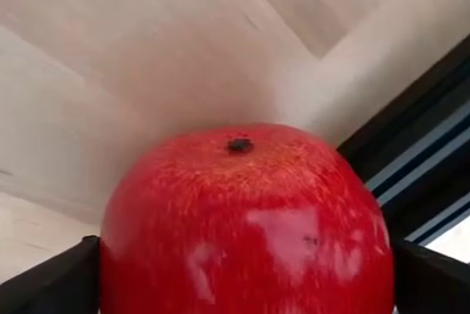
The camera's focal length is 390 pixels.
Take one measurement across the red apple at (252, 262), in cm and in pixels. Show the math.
True span ~ 6.8 cm
Edge pixels: (101, 262), (392, 262)
Span in the image = 392 - 101 = 291 px
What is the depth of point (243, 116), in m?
0.12
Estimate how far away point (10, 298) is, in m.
0.07
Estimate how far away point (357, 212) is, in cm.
8.6
